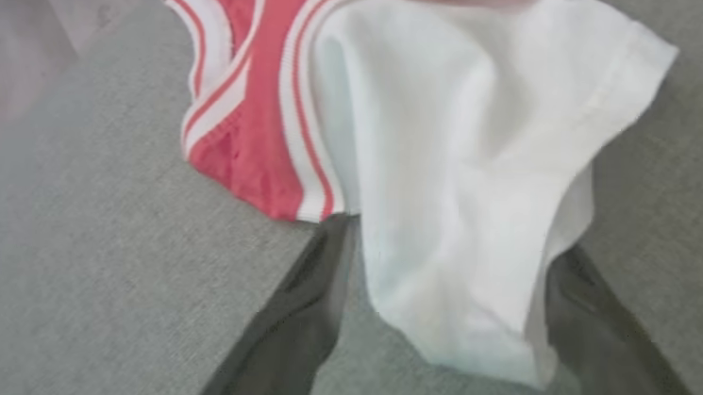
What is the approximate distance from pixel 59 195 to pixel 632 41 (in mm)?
252

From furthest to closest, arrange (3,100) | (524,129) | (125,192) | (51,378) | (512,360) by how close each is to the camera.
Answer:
1. (3,100)
2. (125,192)
3. (51,378)
4. (524,129)
5. (512,360)

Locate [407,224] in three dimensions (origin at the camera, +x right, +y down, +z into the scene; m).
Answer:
(0.013, 0.007, 0.111)

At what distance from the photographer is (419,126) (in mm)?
116

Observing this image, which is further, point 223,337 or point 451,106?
point 223,337

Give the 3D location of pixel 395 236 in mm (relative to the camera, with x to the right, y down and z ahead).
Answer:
(11, 9, 110)

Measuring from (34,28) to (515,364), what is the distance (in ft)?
6.055

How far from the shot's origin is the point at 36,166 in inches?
10.81

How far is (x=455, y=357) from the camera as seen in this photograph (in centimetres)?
10.0

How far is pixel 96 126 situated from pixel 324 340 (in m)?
0.225

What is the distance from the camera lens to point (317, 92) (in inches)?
5.33

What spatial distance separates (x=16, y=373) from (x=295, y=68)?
0.162 m

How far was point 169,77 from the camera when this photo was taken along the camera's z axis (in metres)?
0.250

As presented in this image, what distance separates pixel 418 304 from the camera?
105 millimetres

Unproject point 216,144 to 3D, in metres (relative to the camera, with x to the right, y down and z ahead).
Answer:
(-0.049, -0.020, 0.184)

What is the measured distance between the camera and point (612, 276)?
0.363 ft

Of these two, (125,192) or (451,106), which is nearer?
(451,106)

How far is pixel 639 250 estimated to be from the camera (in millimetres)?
110

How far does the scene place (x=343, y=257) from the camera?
9.5cm

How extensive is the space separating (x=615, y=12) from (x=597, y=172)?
0.047 meters

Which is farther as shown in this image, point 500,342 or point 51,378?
point 51,378

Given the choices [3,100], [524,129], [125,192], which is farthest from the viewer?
[3,100]

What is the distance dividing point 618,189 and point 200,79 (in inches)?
7.12
